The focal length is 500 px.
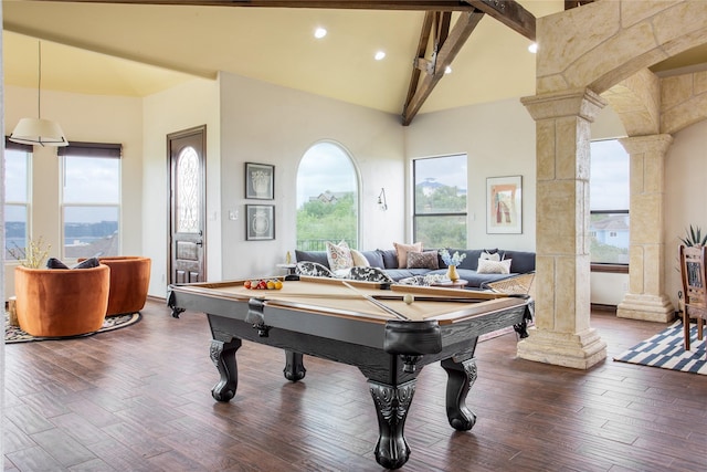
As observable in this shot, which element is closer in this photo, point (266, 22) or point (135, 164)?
point (266, 22)

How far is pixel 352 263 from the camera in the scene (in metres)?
7.47

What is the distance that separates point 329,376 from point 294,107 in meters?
4.79

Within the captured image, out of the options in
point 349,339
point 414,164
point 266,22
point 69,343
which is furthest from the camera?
point 414,164

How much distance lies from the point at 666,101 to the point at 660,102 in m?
0.07

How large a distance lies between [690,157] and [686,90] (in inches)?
34.8

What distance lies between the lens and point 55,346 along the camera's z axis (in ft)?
16.3

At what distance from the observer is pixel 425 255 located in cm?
828

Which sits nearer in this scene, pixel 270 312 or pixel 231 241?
pixel 270 312

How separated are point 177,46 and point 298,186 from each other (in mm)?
2853

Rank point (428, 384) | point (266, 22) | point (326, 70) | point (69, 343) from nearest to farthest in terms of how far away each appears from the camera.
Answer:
point (428, 384) < point (69, 343) < point (266, 22) < point (326, 70)

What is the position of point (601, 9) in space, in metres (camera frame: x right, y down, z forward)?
(2.04, -1.87, 4.16)

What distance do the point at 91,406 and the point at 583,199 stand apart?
4.19 metres

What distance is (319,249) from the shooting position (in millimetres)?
8586

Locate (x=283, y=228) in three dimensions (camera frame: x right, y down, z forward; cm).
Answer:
(-104, -11, 750)

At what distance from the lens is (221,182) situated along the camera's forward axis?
22.0 ft

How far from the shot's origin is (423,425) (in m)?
3.05

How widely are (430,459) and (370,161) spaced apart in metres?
6.77

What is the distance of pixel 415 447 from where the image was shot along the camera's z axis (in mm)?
2738

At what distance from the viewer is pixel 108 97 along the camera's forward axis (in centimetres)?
796

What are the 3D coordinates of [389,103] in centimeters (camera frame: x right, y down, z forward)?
(64, -237, 902)

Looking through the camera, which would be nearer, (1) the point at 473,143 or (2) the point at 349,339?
(2) the point at 349,339

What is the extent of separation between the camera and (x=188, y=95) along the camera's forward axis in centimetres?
729
